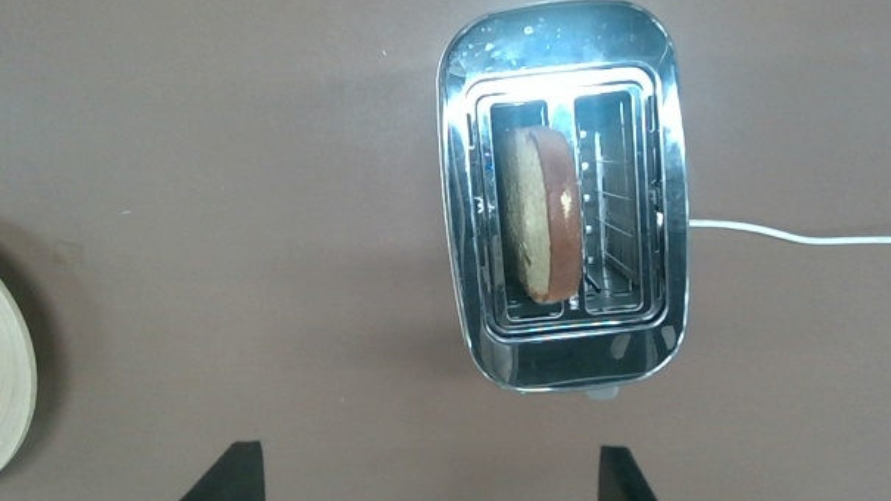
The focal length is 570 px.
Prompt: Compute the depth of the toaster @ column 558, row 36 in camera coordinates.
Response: 0.345 m

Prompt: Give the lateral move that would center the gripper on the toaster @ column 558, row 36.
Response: Right 0.064 m

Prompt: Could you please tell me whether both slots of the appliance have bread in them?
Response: No, only one does.

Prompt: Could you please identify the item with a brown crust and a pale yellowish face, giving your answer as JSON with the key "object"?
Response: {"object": "slice of bread"}

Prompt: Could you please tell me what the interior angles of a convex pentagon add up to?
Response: The interior angles of a convex pentagon add up to 540 degrees.

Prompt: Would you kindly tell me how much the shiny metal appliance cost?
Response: Sorry, the photo can't show that.

